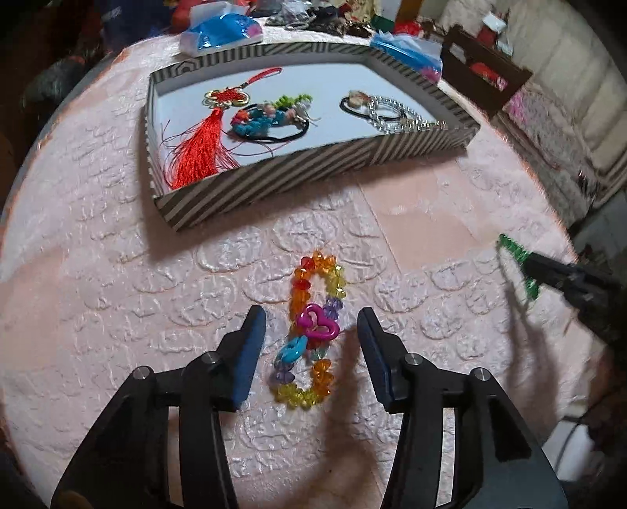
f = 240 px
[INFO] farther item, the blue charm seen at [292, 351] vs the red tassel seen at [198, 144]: The red tassel.
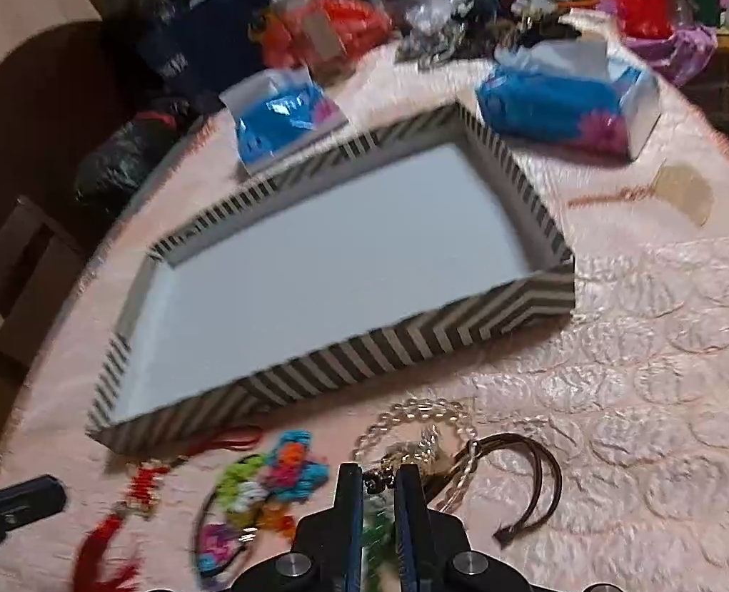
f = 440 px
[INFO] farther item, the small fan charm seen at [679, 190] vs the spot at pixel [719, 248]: The small fan charm seen at [679, 190].
